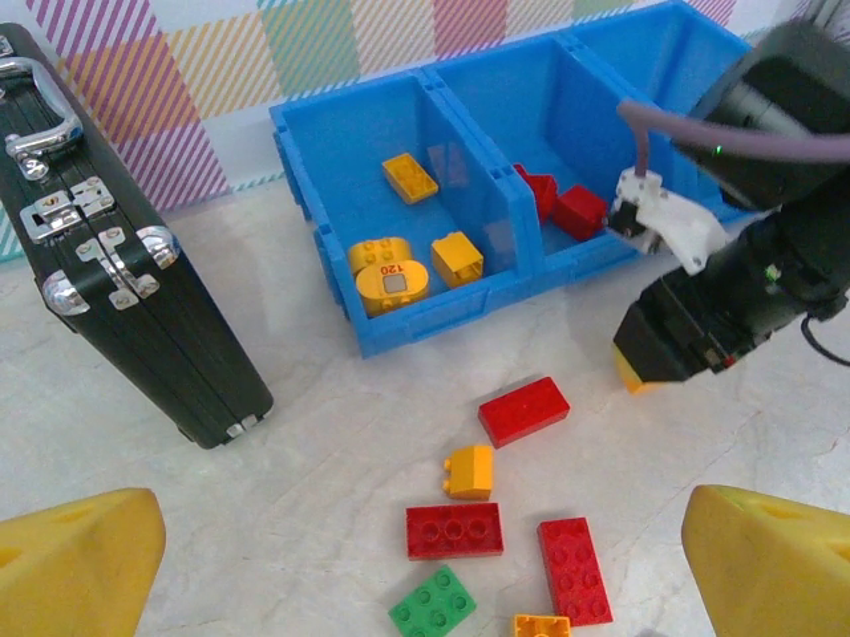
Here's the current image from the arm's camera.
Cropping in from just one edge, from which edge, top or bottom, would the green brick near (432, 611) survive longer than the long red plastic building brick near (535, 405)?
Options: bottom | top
top
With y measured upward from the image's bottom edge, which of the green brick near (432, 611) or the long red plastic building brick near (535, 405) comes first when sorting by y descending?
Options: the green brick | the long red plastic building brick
the long red plastic building brick
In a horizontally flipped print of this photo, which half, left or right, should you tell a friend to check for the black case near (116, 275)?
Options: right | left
right
